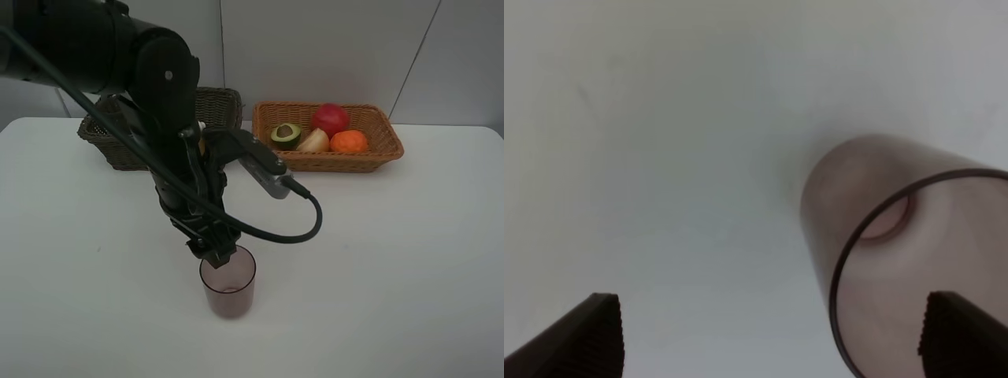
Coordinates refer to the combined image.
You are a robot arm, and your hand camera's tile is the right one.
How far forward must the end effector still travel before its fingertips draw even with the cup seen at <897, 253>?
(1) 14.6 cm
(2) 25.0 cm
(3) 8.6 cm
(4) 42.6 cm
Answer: 3
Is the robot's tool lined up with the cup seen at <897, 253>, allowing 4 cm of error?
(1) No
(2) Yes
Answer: 1
